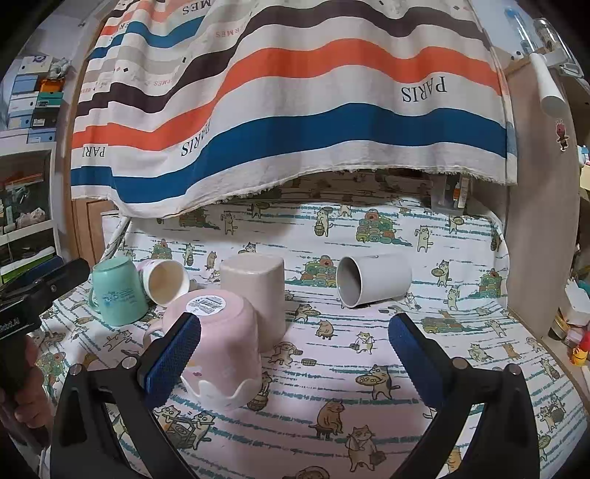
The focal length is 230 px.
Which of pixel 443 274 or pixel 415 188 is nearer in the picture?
pixel 443 274

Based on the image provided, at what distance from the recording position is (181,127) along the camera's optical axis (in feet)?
1.341

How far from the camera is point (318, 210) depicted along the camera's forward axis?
0.417 metres

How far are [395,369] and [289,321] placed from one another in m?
0.163

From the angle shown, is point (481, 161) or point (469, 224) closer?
point (481, 161)

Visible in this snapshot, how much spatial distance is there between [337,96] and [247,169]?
194mm

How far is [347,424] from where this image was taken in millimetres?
147

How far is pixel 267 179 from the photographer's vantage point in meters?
0.337

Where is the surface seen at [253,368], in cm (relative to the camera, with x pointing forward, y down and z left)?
(17.2, 10.3, 3.6)

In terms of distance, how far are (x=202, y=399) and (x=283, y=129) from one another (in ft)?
1.236

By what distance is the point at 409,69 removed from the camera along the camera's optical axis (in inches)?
12.10

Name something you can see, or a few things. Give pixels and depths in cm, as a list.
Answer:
- grey-white mug [372, 280]: 31.7 cm
- cat-print cloth [332, 368]: 21.9 cm
- striped cloth [295, 110]: 33.8 cm
- small white cup [165, 282]: 34.2 cm
- pink mug [221, 343]: 14.5 cm
- cream cup [257, 294]: 22.8 cm

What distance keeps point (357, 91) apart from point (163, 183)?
0.422 metres

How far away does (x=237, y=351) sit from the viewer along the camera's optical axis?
0.154 metres

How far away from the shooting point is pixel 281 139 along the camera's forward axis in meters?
0.333

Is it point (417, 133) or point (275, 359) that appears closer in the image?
point (275, 359)

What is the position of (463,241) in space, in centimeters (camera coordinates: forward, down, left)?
(36.0, -1.5, -33.4)

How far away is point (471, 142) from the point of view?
26.4 cm
